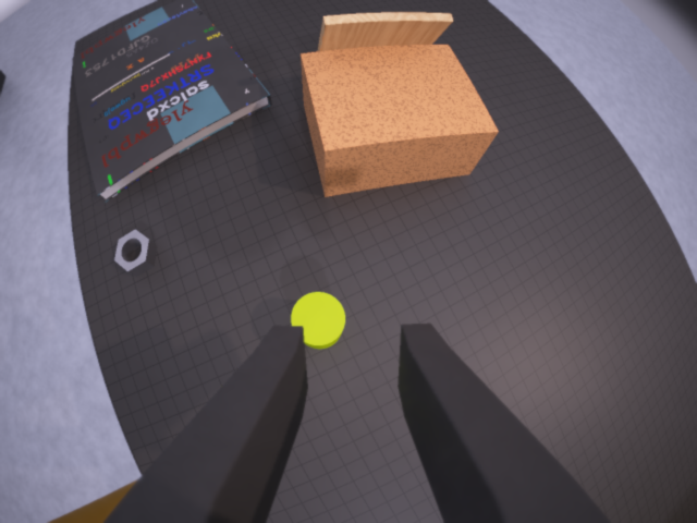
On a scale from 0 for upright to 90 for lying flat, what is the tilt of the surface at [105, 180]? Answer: 89 degrees.
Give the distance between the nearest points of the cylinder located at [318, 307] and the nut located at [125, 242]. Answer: 4.2 inches.
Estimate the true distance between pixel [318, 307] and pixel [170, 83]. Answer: 9.2 inches.
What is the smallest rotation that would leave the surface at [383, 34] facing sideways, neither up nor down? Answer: 26 degrees.
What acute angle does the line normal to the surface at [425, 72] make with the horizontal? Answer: 90 degrees.
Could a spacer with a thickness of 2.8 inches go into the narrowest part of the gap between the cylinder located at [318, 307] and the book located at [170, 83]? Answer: Yes.
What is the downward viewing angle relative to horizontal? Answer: 72 degrees.
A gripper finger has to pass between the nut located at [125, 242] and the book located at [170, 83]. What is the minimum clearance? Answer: 1.9 inches.
